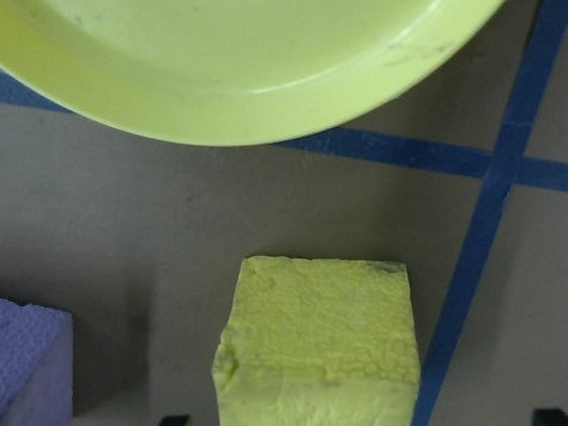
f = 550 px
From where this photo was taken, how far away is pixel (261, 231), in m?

It's roughly 0.201 meters from the lens.

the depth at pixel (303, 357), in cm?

The depth is 15.9 centimeters.

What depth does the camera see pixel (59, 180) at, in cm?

Roughly 20.0 centimeters from the viewpoint.

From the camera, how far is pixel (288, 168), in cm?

About 18.9 centimeters from the camera.

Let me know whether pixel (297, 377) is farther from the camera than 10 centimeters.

Yes.

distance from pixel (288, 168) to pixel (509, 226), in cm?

The distance is about 8.1 centimeters.

